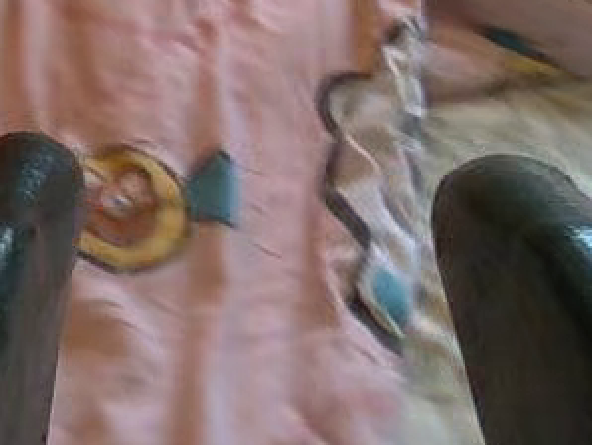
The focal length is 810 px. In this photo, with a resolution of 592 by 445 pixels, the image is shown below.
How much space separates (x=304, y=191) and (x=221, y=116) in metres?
0.062

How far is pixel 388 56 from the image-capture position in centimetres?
48.4

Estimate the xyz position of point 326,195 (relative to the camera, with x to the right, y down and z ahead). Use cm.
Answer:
(1.6, -1.5, 43.8)

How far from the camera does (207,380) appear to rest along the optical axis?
0.357 metres

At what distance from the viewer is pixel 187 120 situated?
42.9 cm

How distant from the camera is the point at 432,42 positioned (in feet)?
1.872

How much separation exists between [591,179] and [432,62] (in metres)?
0.129

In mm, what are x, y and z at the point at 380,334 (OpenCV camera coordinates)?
(40, 55, 407)

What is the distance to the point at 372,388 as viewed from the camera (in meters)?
0.385

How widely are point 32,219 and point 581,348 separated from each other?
0.052 meters

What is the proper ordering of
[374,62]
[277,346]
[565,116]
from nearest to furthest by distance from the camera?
[277,346]
[374,62]
[565,116]

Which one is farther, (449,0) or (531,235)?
(449,0)

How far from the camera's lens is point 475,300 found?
0.098m

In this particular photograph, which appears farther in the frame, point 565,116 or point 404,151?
point 565,116

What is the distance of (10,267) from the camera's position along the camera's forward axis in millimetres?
70

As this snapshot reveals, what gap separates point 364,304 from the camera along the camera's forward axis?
0.410m

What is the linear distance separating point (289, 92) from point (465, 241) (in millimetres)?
383

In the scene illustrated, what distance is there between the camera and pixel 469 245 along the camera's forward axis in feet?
0.321

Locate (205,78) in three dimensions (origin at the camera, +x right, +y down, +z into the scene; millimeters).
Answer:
(-52, -82, 449)

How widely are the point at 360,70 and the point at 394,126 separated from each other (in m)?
0.049

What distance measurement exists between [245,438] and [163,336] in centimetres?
5.7

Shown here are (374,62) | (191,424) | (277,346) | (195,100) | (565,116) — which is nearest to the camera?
(191,424)

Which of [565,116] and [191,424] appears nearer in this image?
[191,424]
